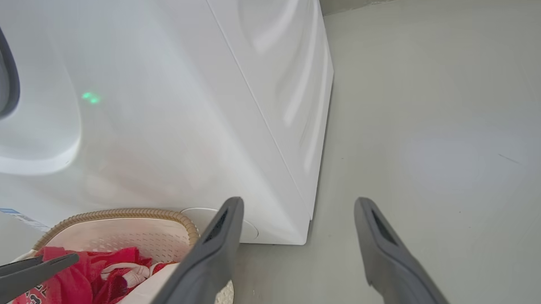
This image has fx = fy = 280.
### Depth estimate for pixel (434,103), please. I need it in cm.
The distance between the lens and pixel (434,103) is 50.9 cm.

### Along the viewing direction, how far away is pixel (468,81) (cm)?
The camera's distance to pixel (468,81) comes out to 51.5 cm.

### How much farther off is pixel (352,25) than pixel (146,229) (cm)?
Pixel (352,25) sits deeper in the scene than pixel (146,229), by 36.1 cm.

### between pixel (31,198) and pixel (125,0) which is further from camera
As for pixel (31,198) and pixel (125,0), the farther away is pixel (31,198).

